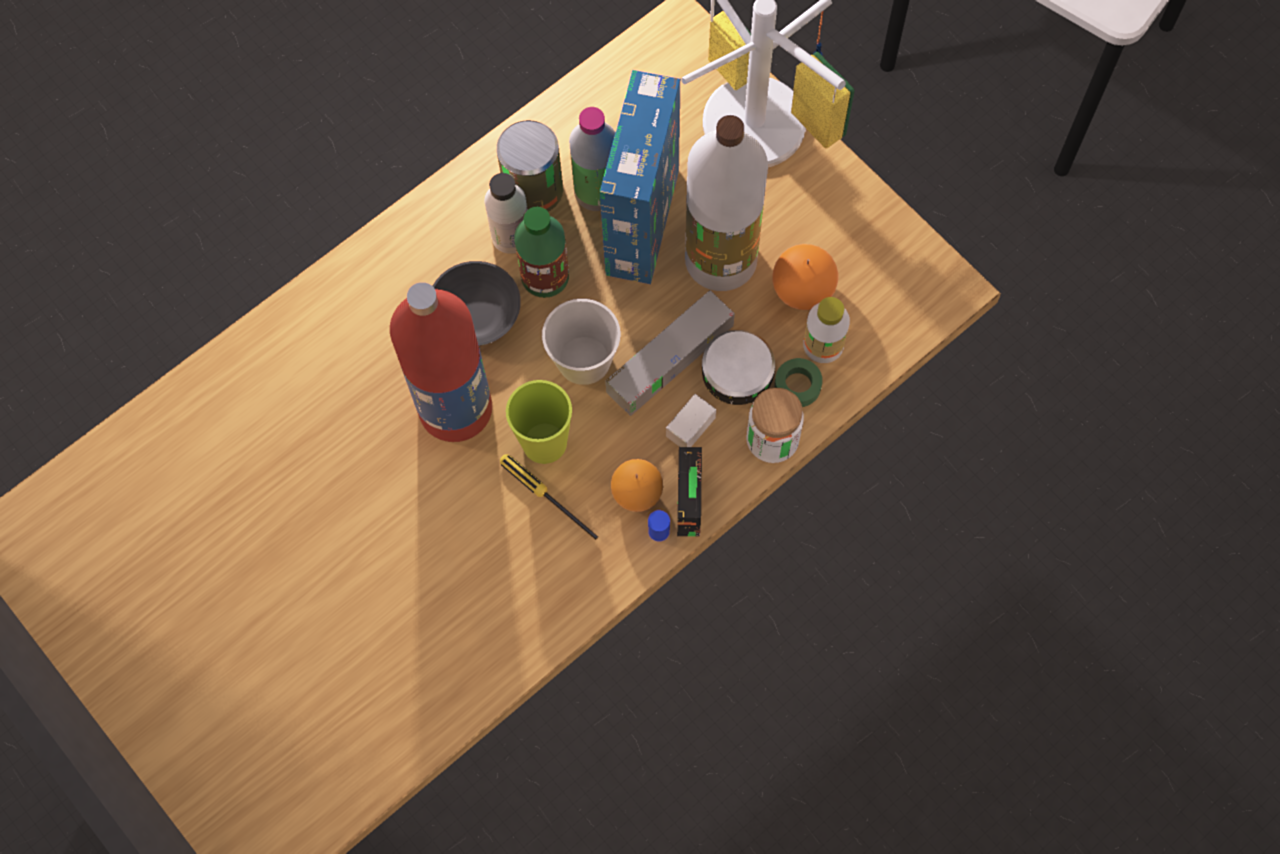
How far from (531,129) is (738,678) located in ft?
3.790

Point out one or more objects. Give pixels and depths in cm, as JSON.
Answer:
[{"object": "bottle", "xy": [504, 211], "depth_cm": 205.3}]

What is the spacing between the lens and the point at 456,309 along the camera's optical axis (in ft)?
6.029

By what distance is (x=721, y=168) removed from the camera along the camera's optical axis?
1882 mm

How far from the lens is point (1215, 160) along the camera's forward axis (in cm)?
322.5

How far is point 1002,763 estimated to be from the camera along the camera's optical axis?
9.322ft

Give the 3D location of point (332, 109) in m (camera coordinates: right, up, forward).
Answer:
(-0.574, 0.593, 3.286)

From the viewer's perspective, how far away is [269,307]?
2.124m

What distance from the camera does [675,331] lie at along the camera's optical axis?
2065 millimetres

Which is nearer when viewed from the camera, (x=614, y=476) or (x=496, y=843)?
(x=614, y=476)

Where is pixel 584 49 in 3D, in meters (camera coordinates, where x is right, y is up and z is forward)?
(-0.105, 0.713, 3.325)

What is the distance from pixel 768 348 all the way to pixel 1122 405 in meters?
1.213

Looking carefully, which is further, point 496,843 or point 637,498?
point 496,843

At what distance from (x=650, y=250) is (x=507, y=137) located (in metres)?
0.220

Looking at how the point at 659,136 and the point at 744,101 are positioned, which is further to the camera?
the point at 744,101

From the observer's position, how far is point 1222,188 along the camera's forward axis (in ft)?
10.514

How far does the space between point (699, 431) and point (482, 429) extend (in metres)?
0.255

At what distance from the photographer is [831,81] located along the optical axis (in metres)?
1.928
